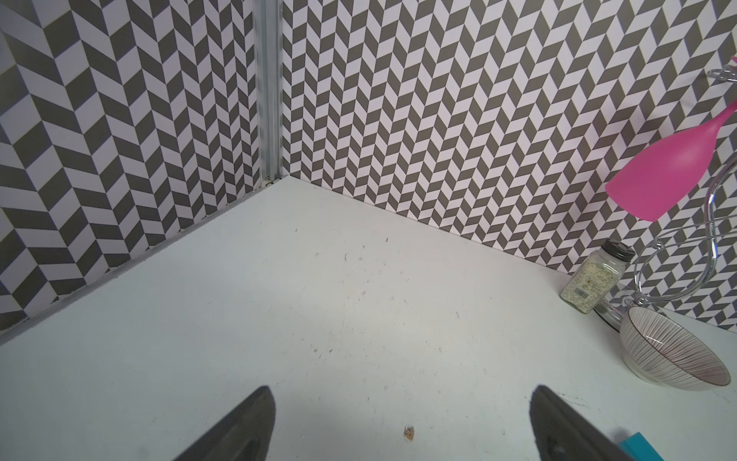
| range to pixel (332,44) (inches) | 17 |
| pixel (651,90) z-depth (inches) | 16 |
| proximity winner pixel (610,150) vs pixel (347,279) | pixel (347,279) |
| Euclidean distance pixel (421,90) to pixel (610,150) (inches) | 13 |
